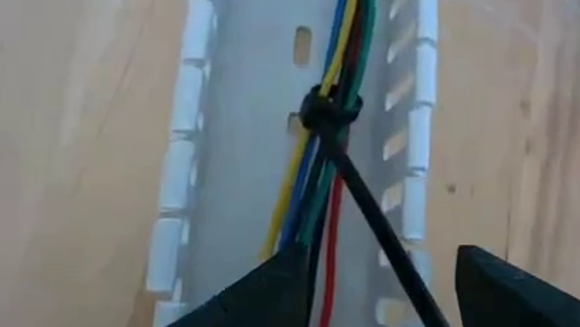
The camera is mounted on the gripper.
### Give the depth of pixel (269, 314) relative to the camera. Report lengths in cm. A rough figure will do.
Close to 7 centimetres.

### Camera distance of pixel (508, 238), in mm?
About 150 millimetres.

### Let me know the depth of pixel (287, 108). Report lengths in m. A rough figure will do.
I'd estimate 0.15 metres.

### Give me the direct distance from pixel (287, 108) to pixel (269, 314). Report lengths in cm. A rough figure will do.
The distance is about 9 centimetres.

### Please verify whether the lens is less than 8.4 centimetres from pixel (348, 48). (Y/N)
N.

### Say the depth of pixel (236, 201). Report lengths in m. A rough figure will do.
Roughly 0.14 metres.

